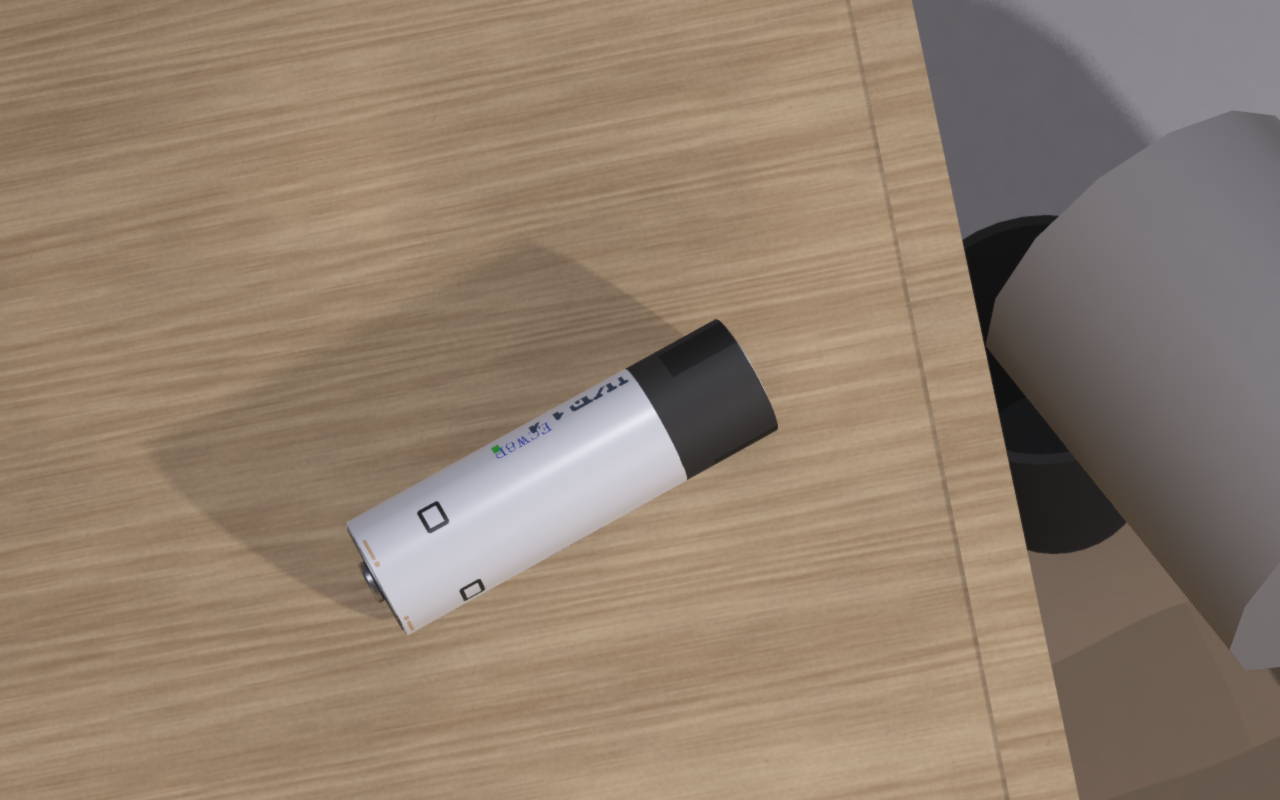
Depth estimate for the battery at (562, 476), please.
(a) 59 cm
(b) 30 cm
a

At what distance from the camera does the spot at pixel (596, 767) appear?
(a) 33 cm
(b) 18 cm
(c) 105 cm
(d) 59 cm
d

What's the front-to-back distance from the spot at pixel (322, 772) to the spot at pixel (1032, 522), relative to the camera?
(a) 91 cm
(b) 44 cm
b

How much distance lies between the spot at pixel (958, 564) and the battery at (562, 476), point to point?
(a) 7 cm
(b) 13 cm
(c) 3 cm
a

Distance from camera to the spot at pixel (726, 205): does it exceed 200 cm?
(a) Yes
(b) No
b

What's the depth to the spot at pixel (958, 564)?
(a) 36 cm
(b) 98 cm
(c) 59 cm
c

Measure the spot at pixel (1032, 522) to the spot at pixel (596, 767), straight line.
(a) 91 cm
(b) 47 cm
b

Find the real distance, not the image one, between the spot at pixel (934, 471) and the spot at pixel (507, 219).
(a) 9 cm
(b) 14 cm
a

